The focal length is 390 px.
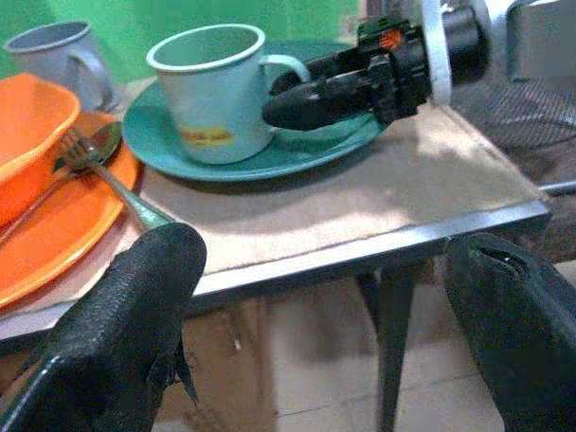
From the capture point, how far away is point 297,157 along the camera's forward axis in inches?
10.60

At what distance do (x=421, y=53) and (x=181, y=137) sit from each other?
169 millimetres

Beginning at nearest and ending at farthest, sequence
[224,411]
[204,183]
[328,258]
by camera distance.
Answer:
[328,258]
[204,183]
[224,411]

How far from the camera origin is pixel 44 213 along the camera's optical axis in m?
0.271

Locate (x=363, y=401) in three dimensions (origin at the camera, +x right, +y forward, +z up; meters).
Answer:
(0.152, 0.771, -0.375)

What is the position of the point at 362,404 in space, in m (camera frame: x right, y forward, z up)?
(0.150, 0.768, -0.380)

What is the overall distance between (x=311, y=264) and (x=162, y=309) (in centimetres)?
14.7

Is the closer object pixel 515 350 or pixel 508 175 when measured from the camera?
pixel 515 350

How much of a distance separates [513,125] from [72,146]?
629 mm

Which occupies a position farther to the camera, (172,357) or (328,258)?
(328,258)

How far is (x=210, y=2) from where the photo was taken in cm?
40.6

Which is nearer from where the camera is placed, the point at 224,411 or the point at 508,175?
the point at 508,175

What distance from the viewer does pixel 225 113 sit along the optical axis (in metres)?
0.254

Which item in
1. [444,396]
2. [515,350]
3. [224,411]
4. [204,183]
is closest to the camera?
[515,350]

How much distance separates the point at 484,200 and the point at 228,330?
0.326 metres

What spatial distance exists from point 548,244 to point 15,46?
710mm

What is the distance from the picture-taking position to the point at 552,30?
190 millimetres

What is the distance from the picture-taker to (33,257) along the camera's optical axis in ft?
0.787

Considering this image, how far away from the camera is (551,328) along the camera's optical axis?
0.061 m

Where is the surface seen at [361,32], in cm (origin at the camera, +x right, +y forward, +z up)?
(4.7, 24.3, 11.7)

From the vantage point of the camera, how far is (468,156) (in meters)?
0.264

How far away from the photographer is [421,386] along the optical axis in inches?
30.55

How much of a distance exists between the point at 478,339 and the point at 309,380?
79.4cm
